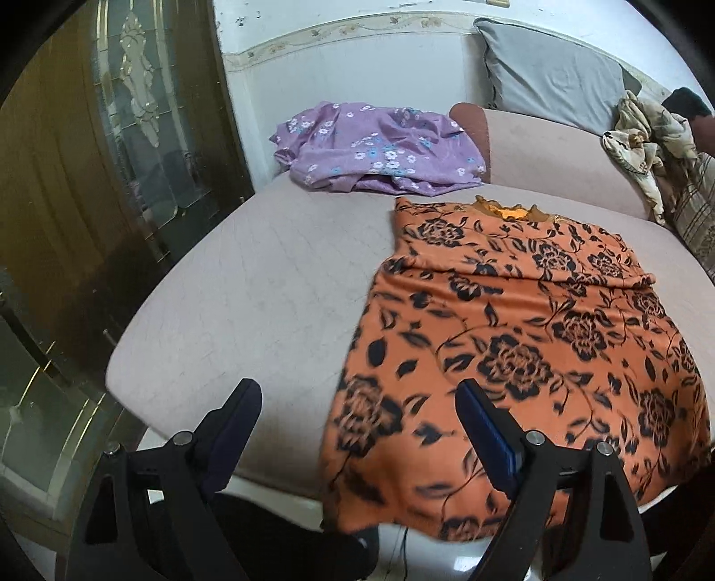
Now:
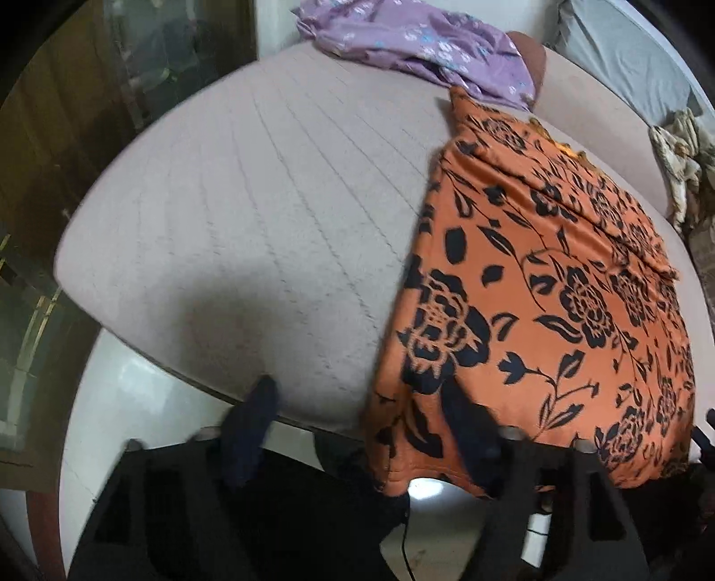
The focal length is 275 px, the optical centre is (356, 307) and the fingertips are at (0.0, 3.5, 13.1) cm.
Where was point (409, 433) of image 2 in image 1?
[350, 484]
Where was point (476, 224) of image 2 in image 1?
[397, 331]
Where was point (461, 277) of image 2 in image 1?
[379, 376]
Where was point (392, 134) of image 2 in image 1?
[342, 266]
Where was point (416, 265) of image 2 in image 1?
[344, 375]
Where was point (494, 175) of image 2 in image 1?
[418, 283]
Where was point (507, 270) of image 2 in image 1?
[421, 361]
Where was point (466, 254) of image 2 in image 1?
[385, 358]
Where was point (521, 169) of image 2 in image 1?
[451, 262]
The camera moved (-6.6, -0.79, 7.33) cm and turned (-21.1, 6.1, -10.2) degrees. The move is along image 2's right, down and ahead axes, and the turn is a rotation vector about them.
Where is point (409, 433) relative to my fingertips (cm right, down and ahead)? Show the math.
Same point in image 1: (350, 484)
Lens distortion: too large to triangulate
Depth ≈ 11.4 cm
Right of the camera ≈ 2.4 cm
Down from the camera ≈ 5.7 cm
From the fingertips = (right, down, depth) − fingertips = (2.4, 5.7, 11.4) − (0.0, 3.5, 13.1) = (2.4, 2.2, -1.7) cm
Would closing now pinch that exact spot? maybe
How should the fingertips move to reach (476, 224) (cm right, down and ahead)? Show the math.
Same point in image 1: (397, 331)
Lens distortion: too large to triangulate
Depth ≈ 16.5 cm
Right of the camera ≈ 8.0 cm
Down from the camera ≈ -5.6 cm
From the fingertips = (right, down, depth) − fingertips = (8.0, -5.6, 16.5) − (0.0, 3.5, 13.1) = (8.0, -9.1, 3.4) cm
Would closing now pinch that exact spot? no
